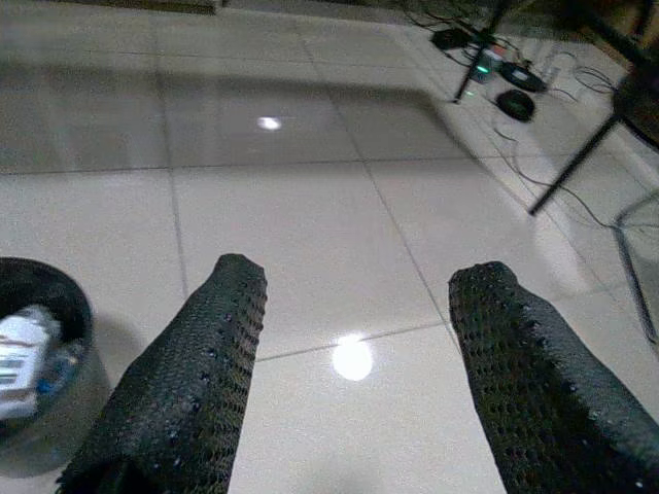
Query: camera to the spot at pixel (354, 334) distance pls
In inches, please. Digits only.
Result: 33.5
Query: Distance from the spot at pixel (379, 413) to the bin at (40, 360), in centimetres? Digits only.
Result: 54.3
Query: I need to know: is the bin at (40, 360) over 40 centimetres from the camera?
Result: yes
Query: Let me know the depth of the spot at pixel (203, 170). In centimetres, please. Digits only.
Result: 102.4
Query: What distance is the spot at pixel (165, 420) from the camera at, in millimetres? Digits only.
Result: 54
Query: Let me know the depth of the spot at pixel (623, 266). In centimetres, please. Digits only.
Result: 113.7
